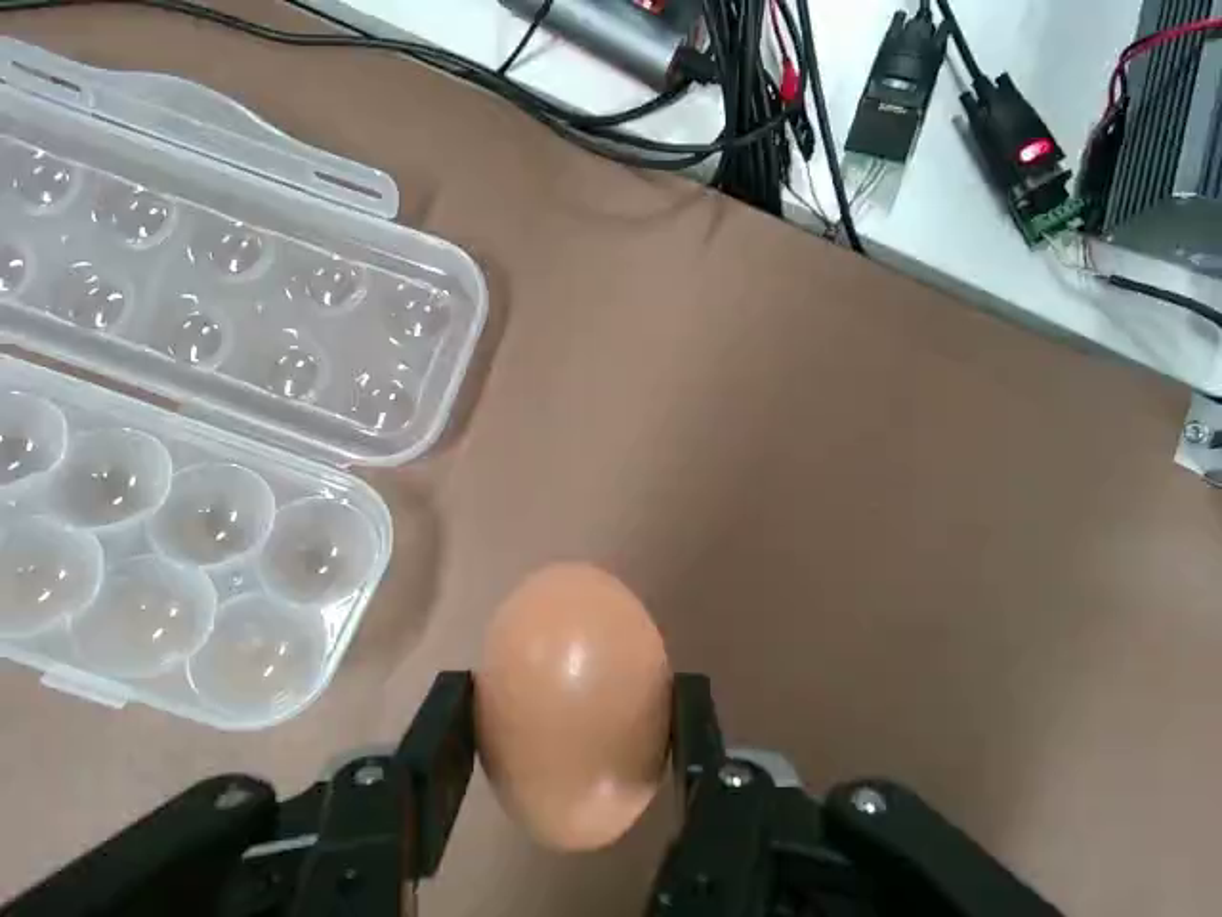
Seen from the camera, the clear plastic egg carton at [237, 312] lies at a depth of 347 mm.
